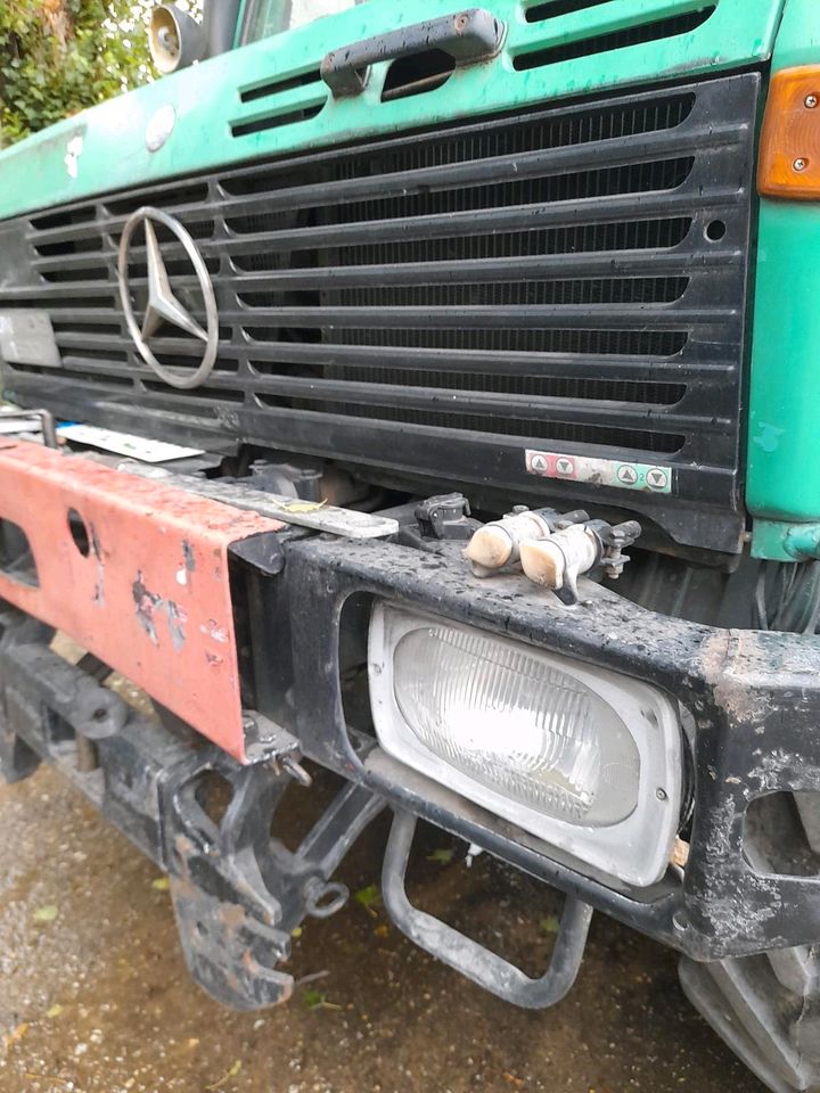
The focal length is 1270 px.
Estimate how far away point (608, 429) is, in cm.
103.6
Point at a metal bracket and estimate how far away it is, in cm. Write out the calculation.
Position in the image: (249, 874)
Edge pixels: (238, 1009), (261, 765)
Size in the image = √((261 - 238)² + (1009 - 765)²) = 245 px
Actual size ≈ 23.5 cm
Depth = focal length × actual size / size in the image = 1270 × 23.5 / 245 = 121.8 cm
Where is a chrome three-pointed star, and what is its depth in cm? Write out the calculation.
Position in the image: (163, 295)
Edge pixels: (145, 221), (174, 326)
Size in the image = √((174 - 145)² + (326 - 221)²) = 109 px
Actual size ≈ 11.7 cm
Depth = focal length × actual size / size in the image = 1270 × 11.7 / 109 = 136.3 cm
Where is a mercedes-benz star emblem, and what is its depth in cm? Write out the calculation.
Position in the image: (167, 298)
Edge pixels: (142, 207), (190, 385)
Size in the image = √((190 - 142)² + (385 - 207)²) = 184 px
Actual size ≈ 19.8 cm
Depth = focal length × actual size / size in the image = 1270 × 19.8 / 184 = 136.7 cm
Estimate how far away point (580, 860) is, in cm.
96.8
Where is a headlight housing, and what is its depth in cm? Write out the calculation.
Position in the image: (533, 739)
Edge pixels: (371, 646), (677, 821)
Size in the image = √((677 - 371)² + (821 - 646)²) = 353 px
Actual size ≈ 27.2 cm
Depth = focal length × actual size / size in the image = 1270 × 27.2 / 353 = 97.9 cm
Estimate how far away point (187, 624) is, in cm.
113.2
